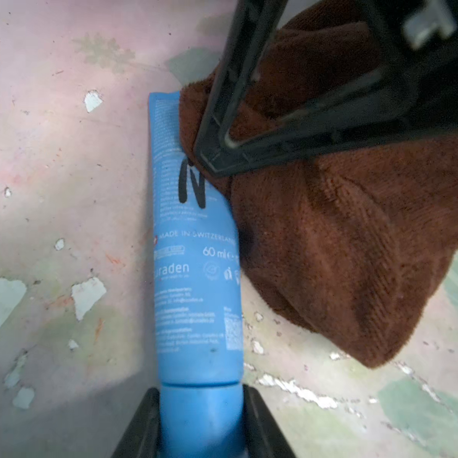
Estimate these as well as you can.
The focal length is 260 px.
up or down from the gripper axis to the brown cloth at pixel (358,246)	up
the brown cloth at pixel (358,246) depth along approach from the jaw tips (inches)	0.3
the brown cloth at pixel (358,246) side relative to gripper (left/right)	right
